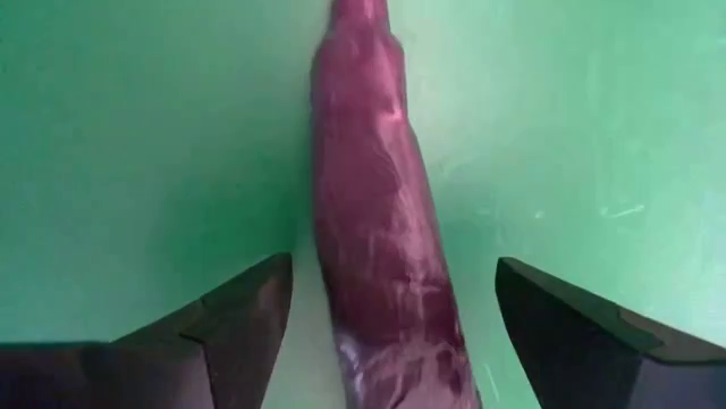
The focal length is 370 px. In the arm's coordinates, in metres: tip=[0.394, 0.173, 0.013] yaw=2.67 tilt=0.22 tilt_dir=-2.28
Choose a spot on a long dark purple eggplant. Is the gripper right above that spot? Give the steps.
Long dark purple eggplant: at (380, 227)
Spot straight below the gripper: (400, 268)
Offset right in the image ~ -0.007 m
Offset up in the image ~ 0.016 m
Image right, in the arm's axes = (cos(yaw), sin(yaw)) = (cos(2.67), sin(2.67)) = (-0.891, 0.454)
Image up, in the arm's axes = (-sin(yaw), cos(yaw)) = (-0.454, -0.891)
Move = offset right * image right + offset up * image up = -0.007 * (-0.891, 0.454) + 0.016 * (-0.454, -0.891) = (-0.001, -0.017) m
New position = tip + move = (0.394, 0.173) + (-0.001, -0.017) = (0.393, 0.156) m
Length of the move = sqrt((-0.001)**2 + (-0.017)**2) = 0.017 m
Lined up (within 0.02 m)? 0.017 < 0.02, so yes
